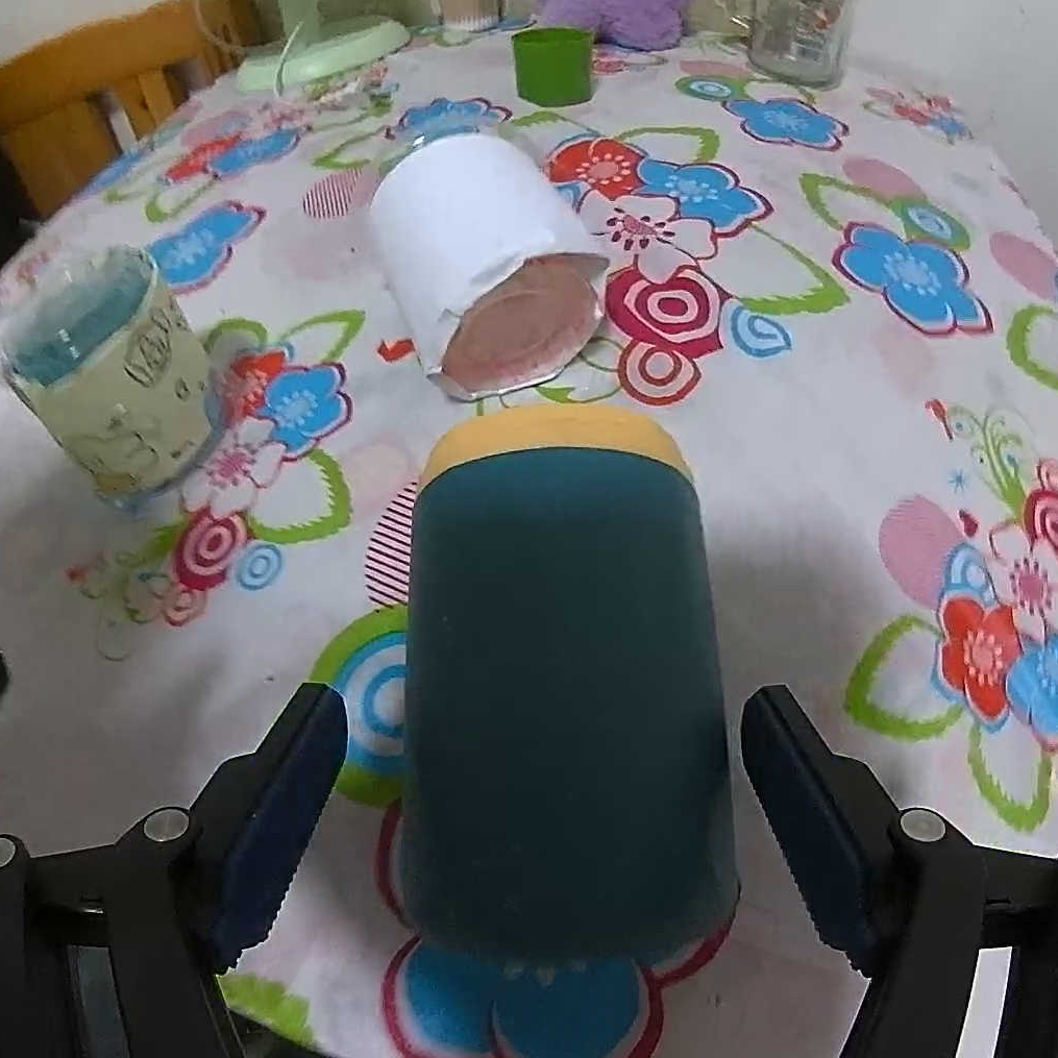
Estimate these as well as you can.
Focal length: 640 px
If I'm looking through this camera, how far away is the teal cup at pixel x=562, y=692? 10.5 cm from the camera.
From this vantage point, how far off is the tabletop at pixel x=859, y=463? Looks like 19.1 cm.
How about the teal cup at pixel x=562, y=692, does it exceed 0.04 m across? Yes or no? Yes.
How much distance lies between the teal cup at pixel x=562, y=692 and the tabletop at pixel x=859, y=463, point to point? It's about 14.1 cm.
